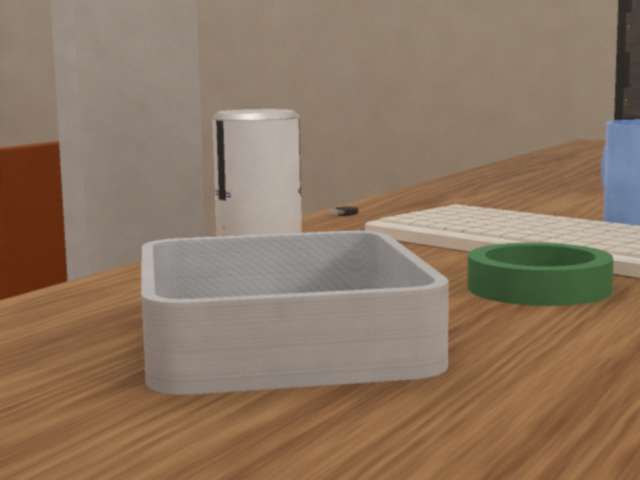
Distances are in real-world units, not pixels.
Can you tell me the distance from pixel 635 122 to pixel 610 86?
398.9 cm

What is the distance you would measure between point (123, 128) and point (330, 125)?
227.3 cm

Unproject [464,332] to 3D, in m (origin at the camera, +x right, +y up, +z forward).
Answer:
(0.086, -0.055, 0.622)

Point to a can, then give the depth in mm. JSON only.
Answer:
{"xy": [257, 172], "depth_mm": 768}

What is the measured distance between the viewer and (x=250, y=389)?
0.522 meters

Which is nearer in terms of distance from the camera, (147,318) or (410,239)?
(147,318)

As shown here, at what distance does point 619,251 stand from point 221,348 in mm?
375

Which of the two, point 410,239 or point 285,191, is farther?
point 410,239

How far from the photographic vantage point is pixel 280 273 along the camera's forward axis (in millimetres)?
693

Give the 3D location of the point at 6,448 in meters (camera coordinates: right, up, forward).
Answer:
(-0.136, -0.090, 0.451)

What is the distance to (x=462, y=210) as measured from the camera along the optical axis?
0.977 meters

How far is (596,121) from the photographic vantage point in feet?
15.629

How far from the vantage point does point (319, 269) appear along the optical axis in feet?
2.286

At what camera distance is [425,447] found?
1.458 ft

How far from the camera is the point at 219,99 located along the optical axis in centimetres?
426.3

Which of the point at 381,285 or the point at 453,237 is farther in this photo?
the point at 453,237

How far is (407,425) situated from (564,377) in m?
0.108

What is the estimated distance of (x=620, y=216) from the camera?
2.968 ft

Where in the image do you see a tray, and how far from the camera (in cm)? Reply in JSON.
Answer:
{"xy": [289, 323], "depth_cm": 52.0}
